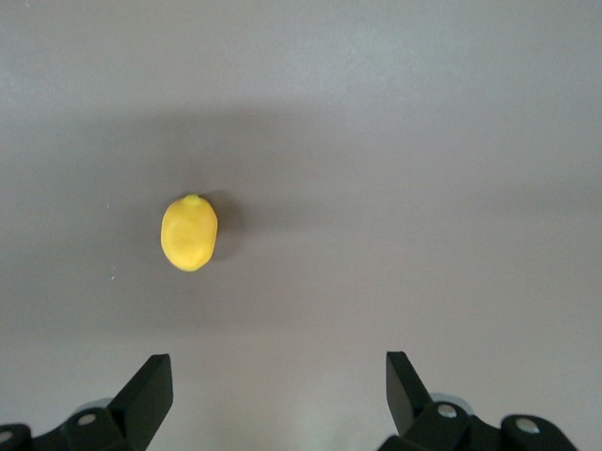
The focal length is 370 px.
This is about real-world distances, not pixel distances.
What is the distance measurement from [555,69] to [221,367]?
0.561 m

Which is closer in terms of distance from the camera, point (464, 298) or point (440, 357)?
point (464, 298)

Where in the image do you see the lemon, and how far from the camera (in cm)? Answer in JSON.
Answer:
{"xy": [189, 233], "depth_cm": 40.1}

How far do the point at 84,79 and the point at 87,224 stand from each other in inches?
6.64

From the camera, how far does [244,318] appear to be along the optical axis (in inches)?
19.58

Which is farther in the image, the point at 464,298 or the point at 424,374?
the point at 424,374

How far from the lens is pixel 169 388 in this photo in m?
0.148

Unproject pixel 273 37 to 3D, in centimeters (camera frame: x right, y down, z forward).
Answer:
(-3.2, -19.9, 37.9)

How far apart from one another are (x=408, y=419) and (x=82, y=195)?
44.7cm

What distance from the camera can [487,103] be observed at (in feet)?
1.334

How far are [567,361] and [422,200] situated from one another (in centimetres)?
35.0

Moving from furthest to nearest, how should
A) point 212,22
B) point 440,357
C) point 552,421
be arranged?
point 552,421
point 440,357
point 212,22

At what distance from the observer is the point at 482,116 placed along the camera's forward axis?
41.1 cm

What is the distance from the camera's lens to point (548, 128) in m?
0.417

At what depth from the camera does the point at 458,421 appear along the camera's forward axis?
3.92 inches

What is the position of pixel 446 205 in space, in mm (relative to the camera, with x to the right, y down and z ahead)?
(176, -27, 447)

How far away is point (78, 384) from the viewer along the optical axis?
53.0 cm

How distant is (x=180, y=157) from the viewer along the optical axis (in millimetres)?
421
